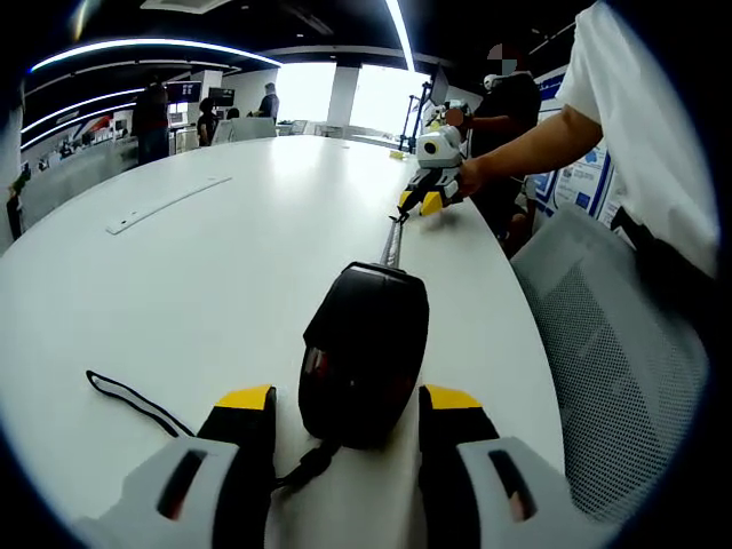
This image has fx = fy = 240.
Along the optical axis, what's the offset from pixel (x=295, y=404) to pixel (x=301, y=310)? No need to be exact. 62 millimetres
Can you tell me which is farther away, pixel (x=514, y=416) or pixel (x=428, y=195)? pixel (x=428, y=195)
Estimate depth: pixel (x=424, y=144). No need to be exact. 363 millimetres
please estimate depth for pixel (x=201, y=332)
No need to be exact. 146 millimetres
Is distance camera to pixel (x=283, y=285) smaller than 500 millimetres? yes
Based on this photo, what's the distance between pixel (x=301, y=310) and pixel (x=295, y=404)? No need to be exact. 79 millimetres
